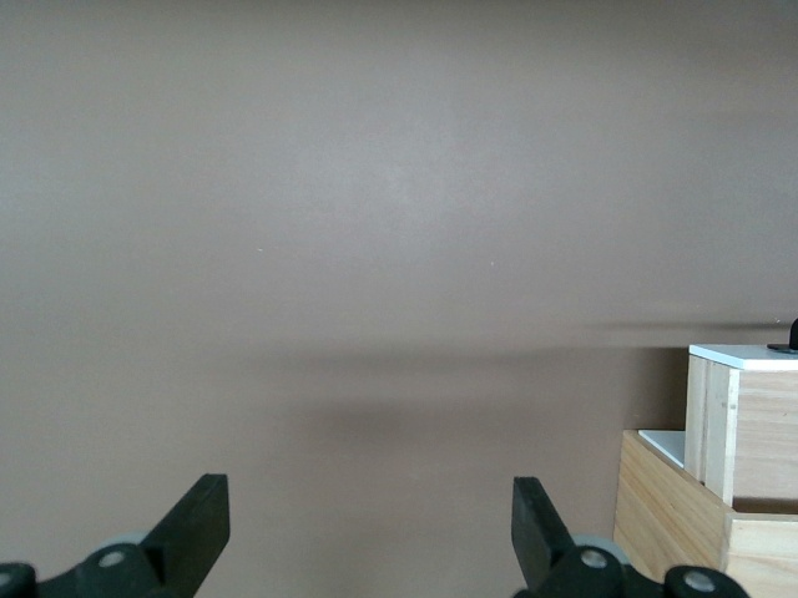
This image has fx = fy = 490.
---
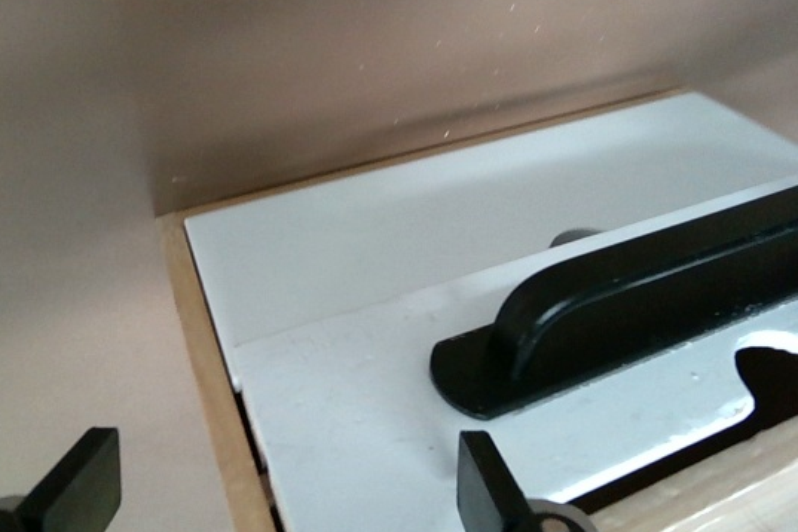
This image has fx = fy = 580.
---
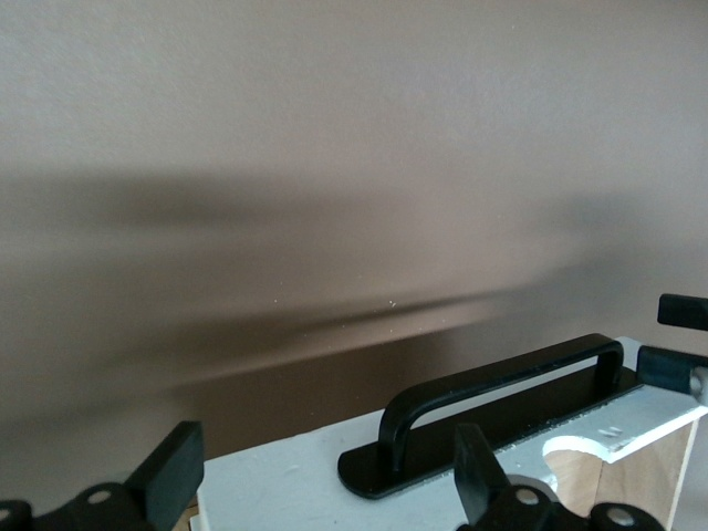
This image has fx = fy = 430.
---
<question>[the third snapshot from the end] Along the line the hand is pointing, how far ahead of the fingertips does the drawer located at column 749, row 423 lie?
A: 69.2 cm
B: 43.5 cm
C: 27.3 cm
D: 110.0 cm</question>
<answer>C</answer>
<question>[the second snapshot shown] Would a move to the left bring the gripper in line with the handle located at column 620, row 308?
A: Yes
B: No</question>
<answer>B</answer>
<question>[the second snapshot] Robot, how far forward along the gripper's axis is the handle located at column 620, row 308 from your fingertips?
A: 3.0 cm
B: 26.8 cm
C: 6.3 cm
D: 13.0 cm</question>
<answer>A</answer>
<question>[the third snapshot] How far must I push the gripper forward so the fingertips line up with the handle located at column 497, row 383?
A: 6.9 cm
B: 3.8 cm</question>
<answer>A</answer>
